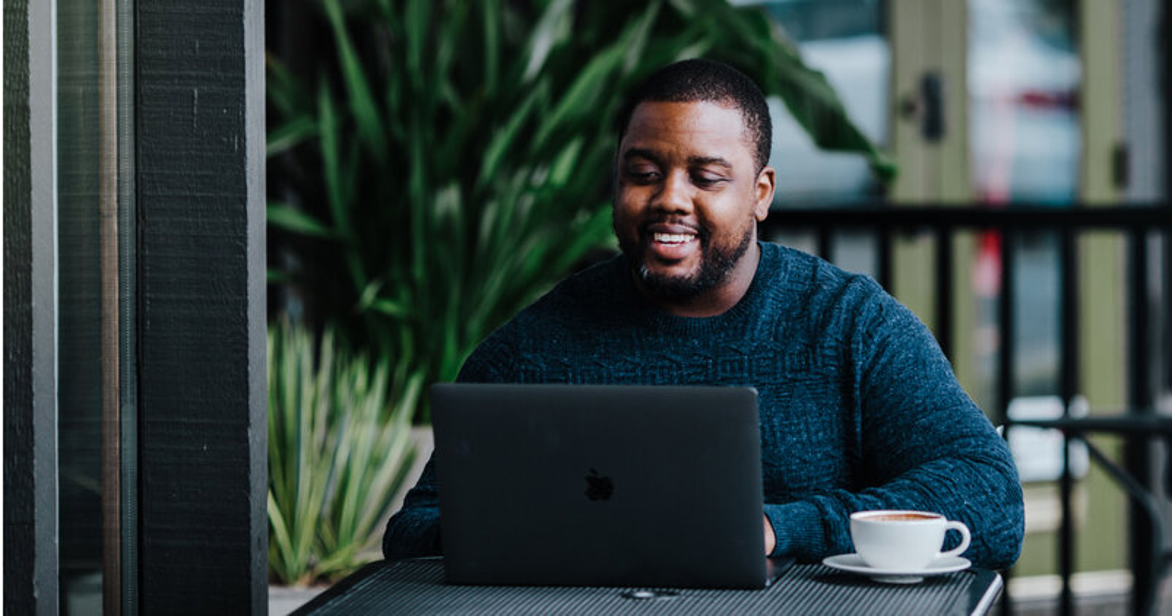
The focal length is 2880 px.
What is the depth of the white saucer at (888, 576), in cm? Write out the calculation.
Endpoints: (822, 562), (971, 566)
Physical size ~ 14.5 cm
Apparent size = sqrt((971 - 822)**2 + (566 - 562)**2) = 149 px
Distance from the camera = focal length * physical size / apparent size = 2880 * 14.5 / 149 = 280.3 cm
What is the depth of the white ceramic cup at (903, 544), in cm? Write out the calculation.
Endpoints: (851, 539), (971, 539)
Physical size ~ 11.6 cm
Apparent size = 971 - 851 = 120 px
Distance from the camera = focal length * physical size / apparent size = 2880 * 11.6 / 120 = 278.4 cm
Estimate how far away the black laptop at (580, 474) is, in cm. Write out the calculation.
Endpoints: (437, 485), (762, 488)
Physical size ~ 30.6 cm
Apparent size = sqrt((762 - 437)**2 + (488 - 485)**2) = 325 px
Distance from the camera = focal length * physical size / apparent size = 2880 * 30.6 / 325 = 271.2 cm
